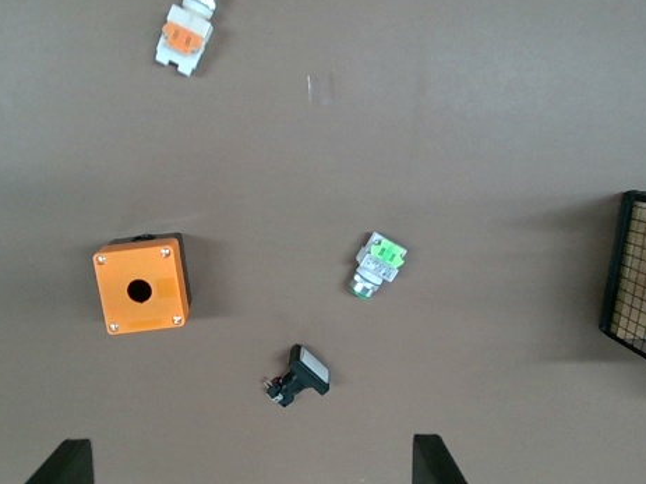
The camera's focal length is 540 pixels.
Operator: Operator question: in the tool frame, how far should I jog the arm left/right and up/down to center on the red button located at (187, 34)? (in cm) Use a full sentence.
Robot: It's 8.2 centimetres left and 22.1 centimetres up in the gripper's frame.
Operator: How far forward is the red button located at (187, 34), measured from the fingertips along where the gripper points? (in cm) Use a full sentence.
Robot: For the fingertips to be even with the red button located at (187, 34), the arm must advance 33.6 centimetres.
